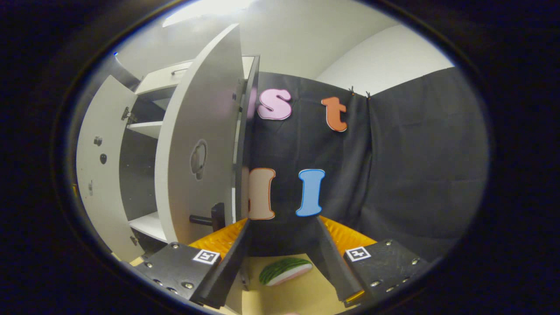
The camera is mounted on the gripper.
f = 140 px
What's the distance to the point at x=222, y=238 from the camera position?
9.6 centimeters
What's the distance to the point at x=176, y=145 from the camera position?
9.1 centimeters
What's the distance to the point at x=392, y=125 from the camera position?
68.3 centimeters
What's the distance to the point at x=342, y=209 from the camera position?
78.9 centimeters
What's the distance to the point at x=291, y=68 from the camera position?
176.1 centimeters
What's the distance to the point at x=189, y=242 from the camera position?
8.8 centimeters
